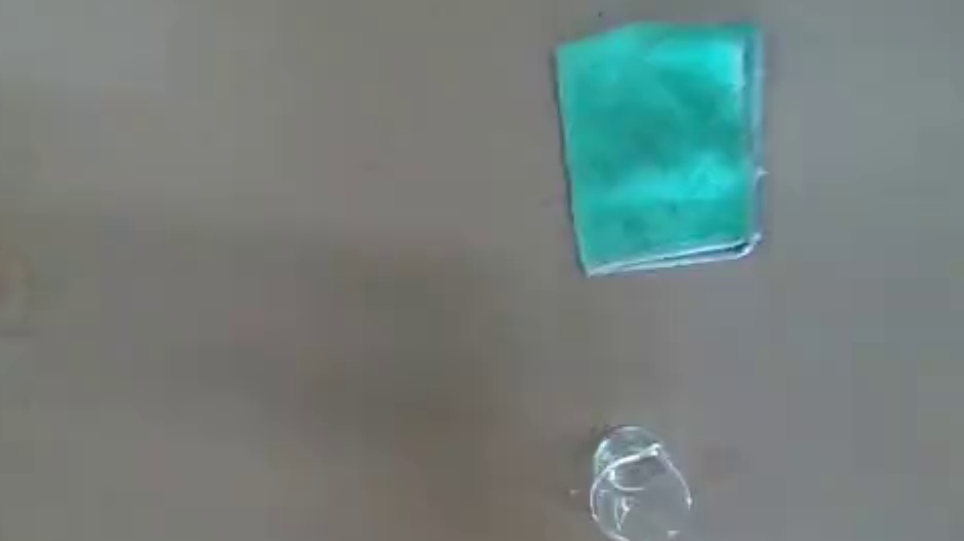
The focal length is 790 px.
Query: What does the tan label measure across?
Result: The camera can't see the tan label from here.
Query: Can you see the green cloth? (yes/no)
Result: Yes
